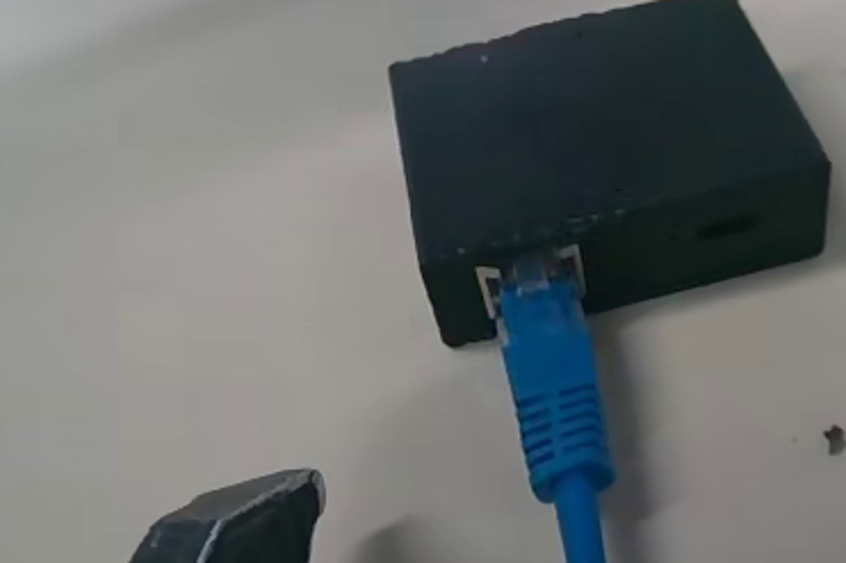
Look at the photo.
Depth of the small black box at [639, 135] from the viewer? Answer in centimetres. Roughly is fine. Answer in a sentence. The image puts the small black box at [639, 135] at a depth of 12 centimeters.
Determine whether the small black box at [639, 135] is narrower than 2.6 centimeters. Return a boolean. false
